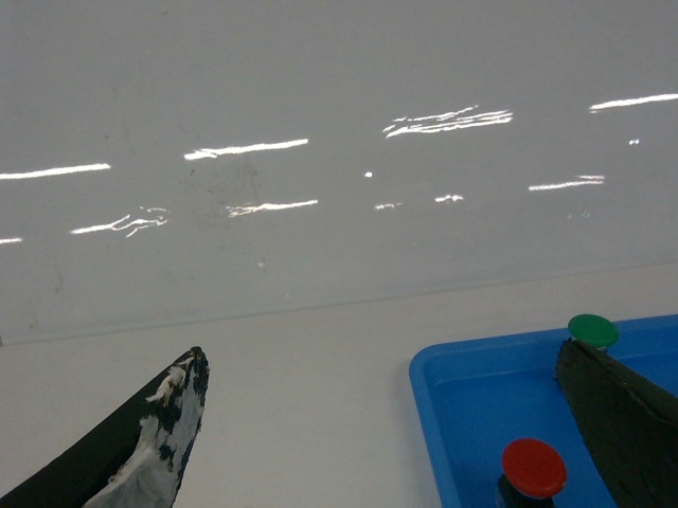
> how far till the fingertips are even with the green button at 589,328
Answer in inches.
~8.2 inches
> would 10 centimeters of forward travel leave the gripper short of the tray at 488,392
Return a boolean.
true
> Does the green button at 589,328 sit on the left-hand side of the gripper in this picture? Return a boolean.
false
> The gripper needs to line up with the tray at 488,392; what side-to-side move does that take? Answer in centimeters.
right: 12.5 centimeters
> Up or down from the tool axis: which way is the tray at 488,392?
down
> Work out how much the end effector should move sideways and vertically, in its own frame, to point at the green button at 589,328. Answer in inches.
right: 7.8 inches / down: 6.5 inches
